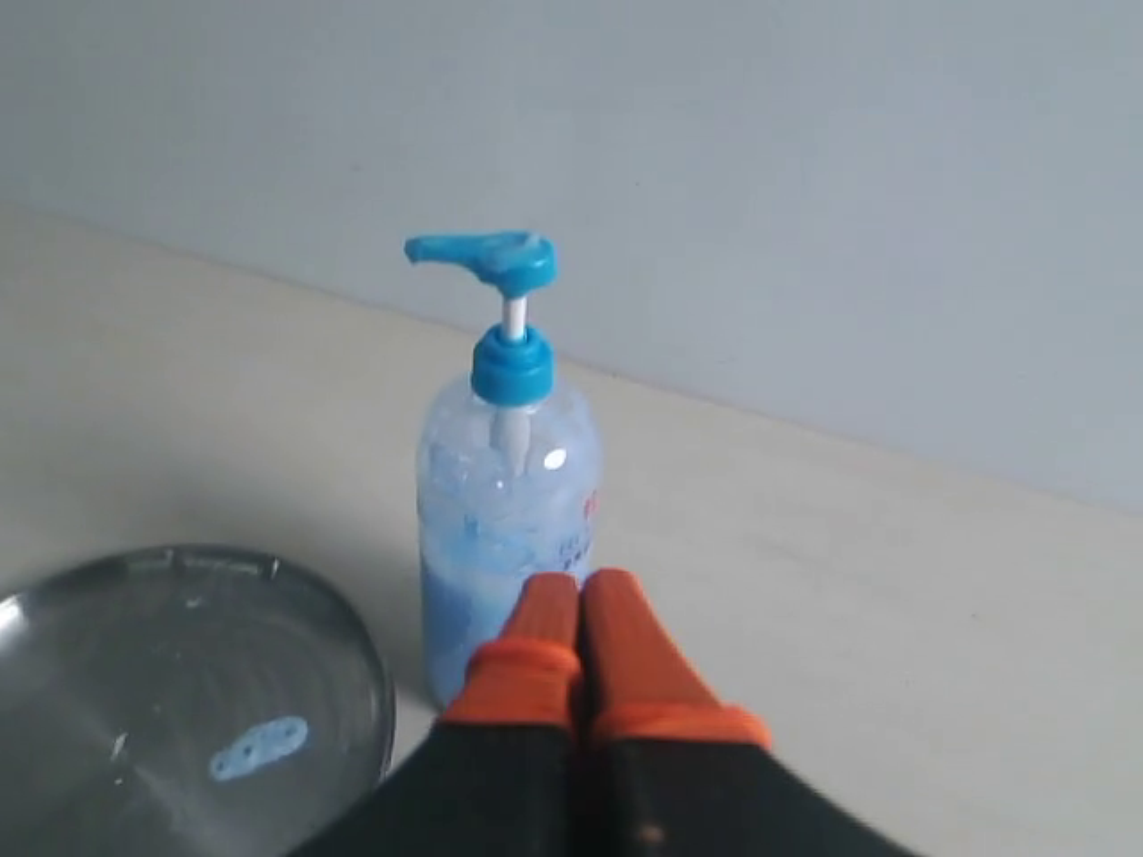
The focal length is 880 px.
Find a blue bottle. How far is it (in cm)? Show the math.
Pixel: (509, 463)
Edge pixels: (417, 471), (601, 463)
Size in pixels = √((601 - 417)² + (471 - 463)²) = 184 px
Actual size ≈ 8.4 cm
Distance from the camera = focal length · actual size / size in pixels = 880 · 8.4 / 184 = 40.2 cm
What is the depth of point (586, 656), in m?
0.10
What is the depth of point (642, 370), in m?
0.73
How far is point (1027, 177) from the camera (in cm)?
53.5
